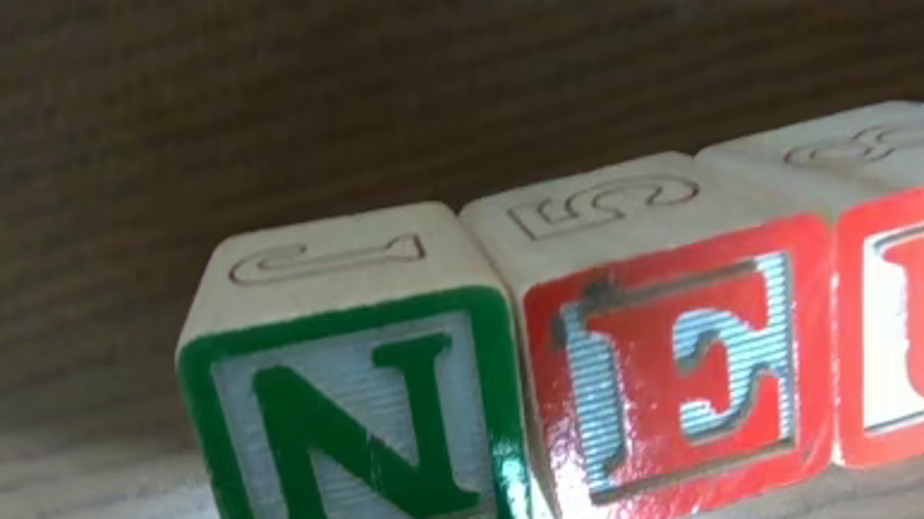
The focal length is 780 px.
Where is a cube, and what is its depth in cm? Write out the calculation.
Position in the image: (343, 347)
Edge pixels: (196, 429), (514, 361)
Span in pixels = √((514 - 196)² + (429 - 361)²) = 325 px
Actual span ≈ 2.8 cm
Depth = focal length · actual span / span in pixels = 780 · 2.8 / 325 = 6.7 cm
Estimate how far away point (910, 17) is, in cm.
9.6
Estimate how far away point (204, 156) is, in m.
0.088
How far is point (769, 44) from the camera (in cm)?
9.4
